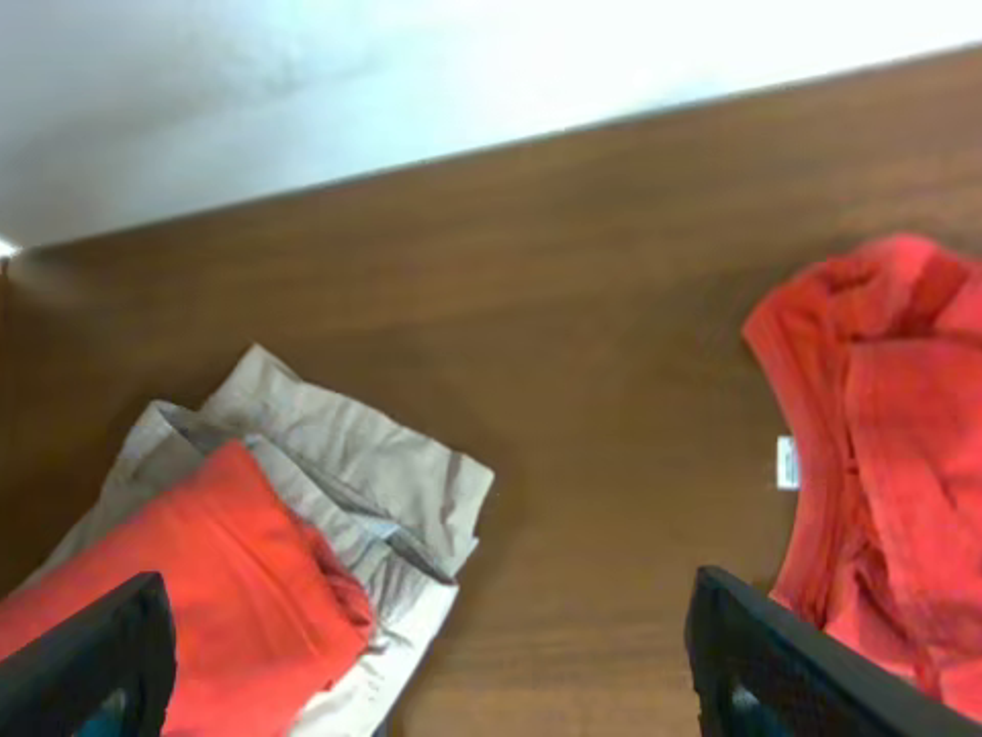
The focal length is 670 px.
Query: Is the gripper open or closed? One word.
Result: Open
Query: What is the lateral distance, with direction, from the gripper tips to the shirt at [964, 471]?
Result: Right by 30.1 cm.
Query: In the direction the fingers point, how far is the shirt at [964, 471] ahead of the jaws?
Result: Around 24.1 cm.
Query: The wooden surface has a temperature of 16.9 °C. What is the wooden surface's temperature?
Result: 16.9 °C
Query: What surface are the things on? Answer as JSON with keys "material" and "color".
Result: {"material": "wood", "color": "brown"}
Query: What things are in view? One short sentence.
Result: Folded red and grey cloths, another red cloth with a small white tag, a wooden surface and two dark gripper fingers.
